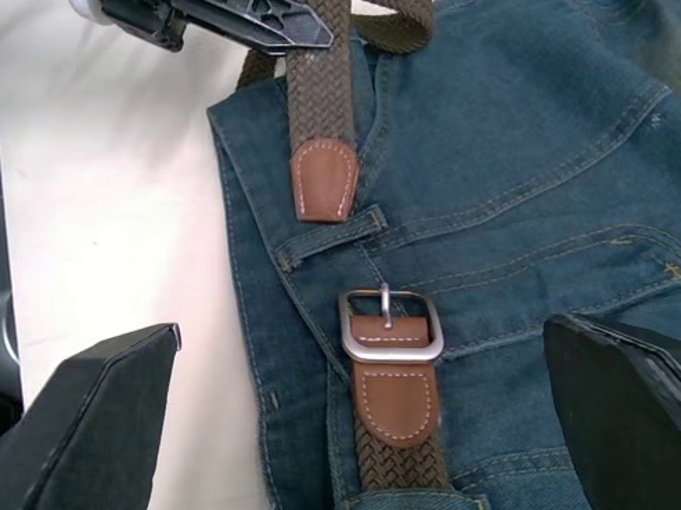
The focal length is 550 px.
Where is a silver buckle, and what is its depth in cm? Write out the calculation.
Location: (364, 354)
Edge pixels: (341, 322), (439, 322)
Apparent size = 439 - 341 = 98 px
True size: about 3.9 cm
Depth = focal length * true size / apparent size = 550 * 3.9 / 98 = 21.9 cm
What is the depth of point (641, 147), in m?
0.26
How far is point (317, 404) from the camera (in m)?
0.22
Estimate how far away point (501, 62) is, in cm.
30.9
